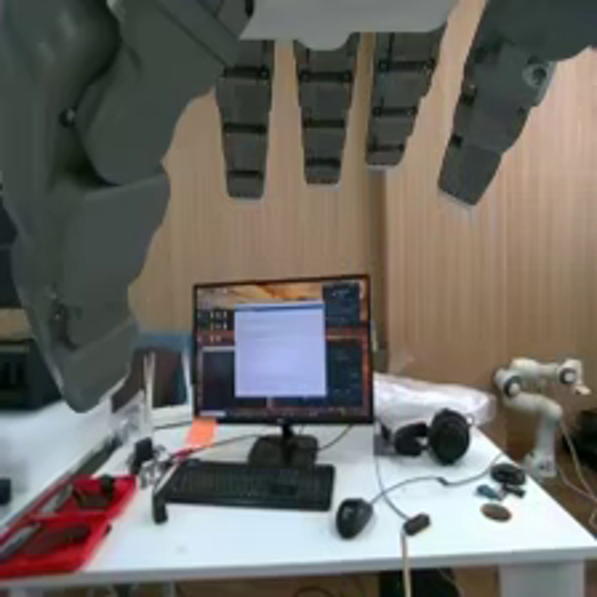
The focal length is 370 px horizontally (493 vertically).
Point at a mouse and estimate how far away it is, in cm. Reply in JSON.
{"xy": [353, 515], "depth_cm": 75.4}
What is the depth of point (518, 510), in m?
0.79
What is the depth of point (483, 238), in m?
2.47
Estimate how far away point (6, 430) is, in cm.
94.5
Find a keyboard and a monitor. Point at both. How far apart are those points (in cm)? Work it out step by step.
Keyboard: pixel (193, 481), depth ≈ 93.7 cm
Monitor: pixel (283, 353), depth ≈ 105.8 cm
Gap in the image plane ≈ 32.7 cm
Depth gap = 105.8 - 93.7 = 12.1 cm
Straight-line distance = sqrt(gap in the image plane^2 + depth gap^2) = sqrt(32.7^2 + 12.1^2) = 34.9 cm
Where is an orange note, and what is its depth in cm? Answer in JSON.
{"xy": [201, 433], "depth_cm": 105.1}
